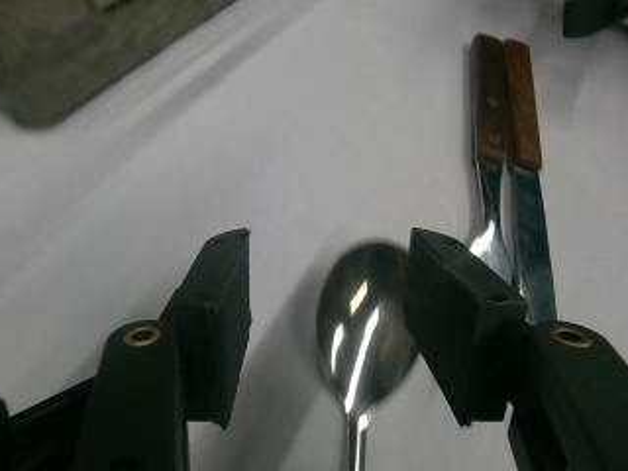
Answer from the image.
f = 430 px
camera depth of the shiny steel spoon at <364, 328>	12 cm.
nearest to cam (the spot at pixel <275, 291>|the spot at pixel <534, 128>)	The spot at pixel <275, 291>.
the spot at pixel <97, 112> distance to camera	16 cm.
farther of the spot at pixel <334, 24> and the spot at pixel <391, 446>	The spot at pixel <334, 24>.
